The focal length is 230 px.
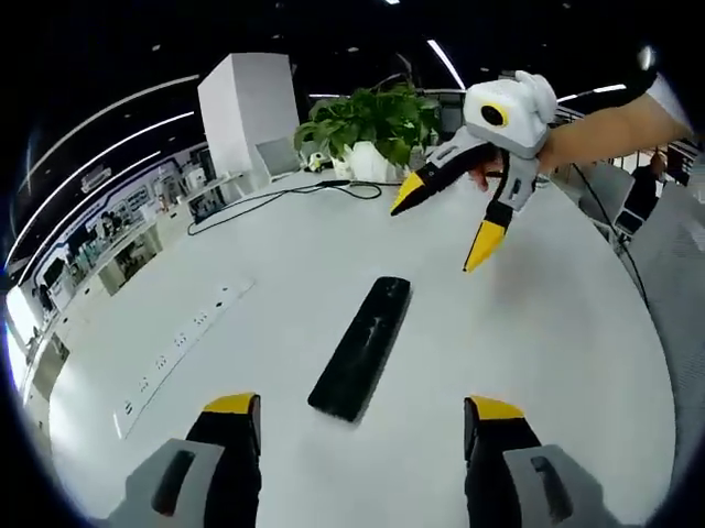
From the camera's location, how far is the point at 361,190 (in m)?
0.569

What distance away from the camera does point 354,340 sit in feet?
0.640

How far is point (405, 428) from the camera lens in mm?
139

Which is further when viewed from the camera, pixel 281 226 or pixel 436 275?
pixel 281 226

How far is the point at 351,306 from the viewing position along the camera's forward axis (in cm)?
24.5

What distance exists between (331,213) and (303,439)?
420mm

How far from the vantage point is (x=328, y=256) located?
333 mm

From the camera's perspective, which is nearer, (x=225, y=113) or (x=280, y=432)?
(x=280, y=432)

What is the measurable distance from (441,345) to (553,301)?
150 millimetres

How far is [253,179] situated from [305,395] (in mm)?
2893

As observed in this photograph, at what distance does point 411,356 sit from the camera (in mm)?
186

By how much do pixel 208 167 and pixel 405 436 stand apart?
4.516 m

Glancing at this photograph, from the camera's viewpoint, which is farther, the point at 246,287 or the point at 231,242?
the point at 231,242

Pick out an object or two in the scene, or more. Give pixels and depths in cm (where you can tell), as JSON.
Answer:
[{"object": "white power strip", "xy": [176, 340], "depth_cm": 23.3}, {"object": "black cable", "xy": [288, 190]}, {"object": "black remote control", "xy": [359, 349], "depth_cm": 18.7}, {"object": "white pillar", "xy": [248, 110], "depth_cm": 193.9}, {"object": "potted plant", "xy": [369, 119], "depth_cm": 44.6}, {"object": "round white table", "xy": [551, 330], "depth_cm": 17.3}]

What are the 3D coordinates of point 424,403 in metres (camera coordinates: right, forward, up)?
(0.044, 0.152, -0.089)

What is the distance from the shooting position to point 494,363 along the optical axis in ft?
0.542

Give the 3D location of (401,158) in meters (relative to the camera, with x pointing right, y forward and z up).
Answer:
(0.088, 0.511, 0.303)

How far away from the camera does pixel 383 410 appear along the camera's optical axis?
0.153 meters
